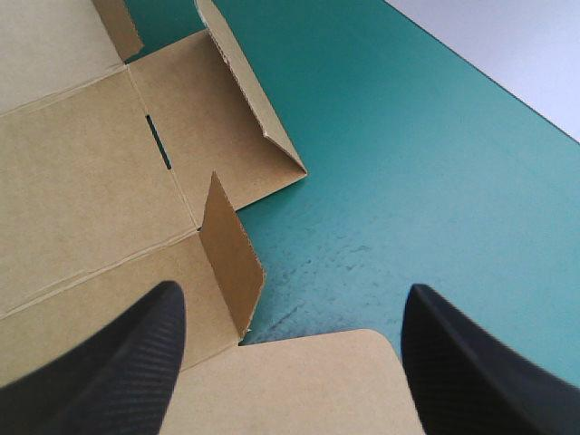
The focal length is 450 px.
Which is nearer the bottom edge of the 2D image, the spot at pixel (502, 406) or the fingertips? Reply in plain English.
The spot at pixel (502, 406) is nearer the bottom of the 2D image than the fingertips.

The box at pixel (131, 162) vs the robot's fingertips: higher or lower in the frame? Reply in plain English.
The box at pixel (131, 162) is higher in the frame.

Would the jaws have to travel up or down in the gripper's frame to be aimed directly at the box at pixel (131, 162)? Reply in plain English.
You'd move down.

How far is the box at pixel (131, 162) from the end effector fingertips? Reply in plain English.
12.4 inches away.

